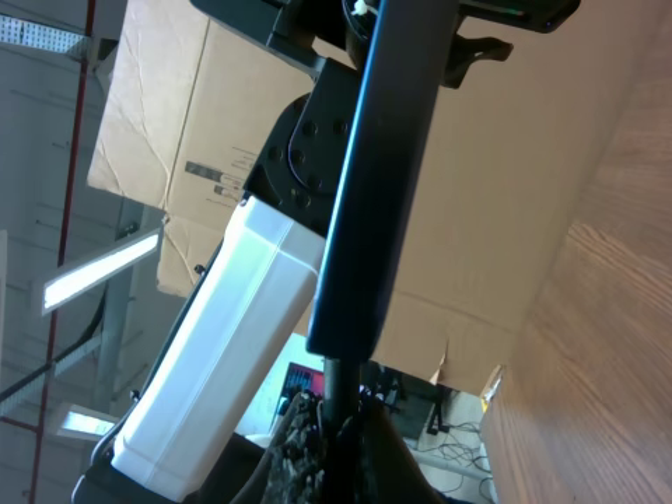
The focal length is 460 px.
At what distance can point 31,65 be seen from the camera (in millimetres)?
2860

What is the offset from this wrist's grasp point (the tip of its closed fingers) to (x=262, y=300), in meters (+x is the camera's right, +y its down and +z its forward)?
(-0.041, -0.009, 0.142)

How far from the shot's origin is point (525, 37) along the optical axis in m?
0.703

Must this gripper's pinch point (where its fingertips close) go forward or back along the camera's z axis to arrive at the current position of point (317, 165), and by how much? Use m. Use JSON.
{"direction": "forward", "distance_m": 0.114}

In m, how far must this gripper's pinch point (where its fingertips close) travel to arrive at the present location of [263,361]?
0.161

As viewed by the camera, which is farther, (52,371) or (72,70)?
(52,371)

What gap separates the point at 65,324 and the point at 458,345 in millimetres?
3639

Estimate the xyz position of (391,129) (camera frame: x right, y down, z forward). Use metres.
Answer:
(0.009, -0.019, 0.070)

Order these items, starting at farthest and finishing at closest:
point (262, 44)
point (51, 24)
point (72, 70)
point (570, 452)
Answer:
1. point (72, 70)
2. point (51, 24)
3. point (570, 452)
4. point (262, 44)

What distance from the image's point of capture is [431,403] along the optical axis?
351.2 centimetres

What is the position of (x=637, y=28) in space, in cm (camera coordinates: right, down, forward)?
(46.4, -34.3, 67.4)

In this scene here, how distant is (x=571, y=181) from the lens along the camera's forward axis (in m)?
0.734

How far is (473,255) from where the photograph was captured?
0.790m

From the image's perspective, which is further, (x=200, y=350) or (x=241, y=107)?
(x=241, y=107)

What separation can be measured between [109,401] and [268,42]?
4.455 metres

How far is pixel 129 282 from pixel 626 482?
386.3cm

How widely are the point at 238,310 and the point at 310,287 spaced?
0.041 meters

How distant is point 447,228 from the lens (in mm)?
788

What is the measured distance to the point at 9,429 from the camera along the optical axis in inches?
137.87

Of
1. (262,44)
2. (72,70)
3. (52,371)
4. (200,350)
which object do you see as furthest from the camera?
(52,371)

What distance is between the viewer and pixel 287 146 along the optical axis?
214 millimetres

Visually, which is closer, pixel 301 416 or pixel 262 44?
pixel 301 416

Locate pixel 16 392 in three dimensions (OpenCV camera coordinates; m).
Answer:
(-2.229, 0.982, 3.223)

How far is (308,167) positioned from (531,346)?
2.141ft

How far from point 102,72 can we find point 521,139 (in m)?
2.751

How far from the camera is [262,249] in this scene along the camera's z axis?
0.754 feet

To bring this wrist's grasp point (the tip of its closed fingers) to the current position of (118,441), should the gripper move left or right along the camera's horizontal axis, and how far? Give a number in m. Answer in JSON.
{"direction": "left", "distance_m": 0.130}
